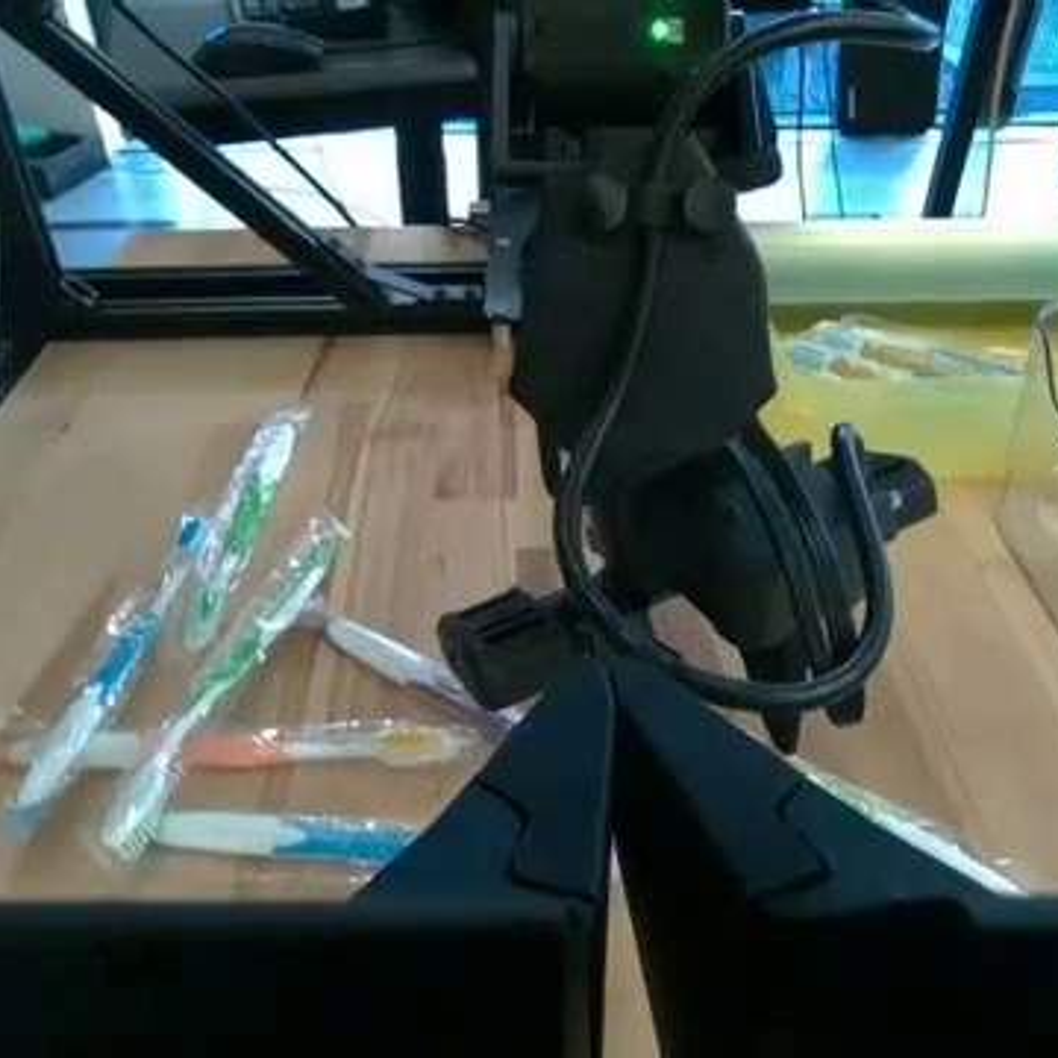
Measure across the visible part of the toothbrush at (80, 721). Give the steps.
Real size ≈ 16.1 cm
Edge pixels: (6, 835), (204, 533)
Apparent size = √((204 − 6)² + (835 − 533)²) = 361 px
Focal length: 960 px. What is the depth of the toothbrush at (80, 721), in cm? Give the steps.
Distance = focal length × real size / apparent size = 960 × 16.1 / 361 = 42.8 cm
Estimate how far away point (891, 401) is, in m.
0.470
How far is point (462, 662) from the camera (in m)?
0.316
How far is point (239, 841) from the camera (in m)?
0.339
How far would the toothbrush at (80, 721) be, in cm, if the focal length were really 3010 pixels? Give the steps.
Distance = focal length × real size / apparent size = 3010 × 16.1 / 361 = 134.2 cm
